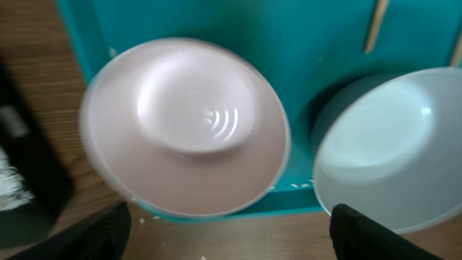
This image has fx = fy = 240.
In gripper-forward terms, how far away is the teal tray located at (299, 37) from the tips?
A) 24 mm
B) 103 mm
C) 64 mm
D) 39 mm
B) 103 mm

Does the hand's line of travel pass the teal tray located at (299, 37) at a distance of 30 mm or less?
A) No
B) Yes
A) No

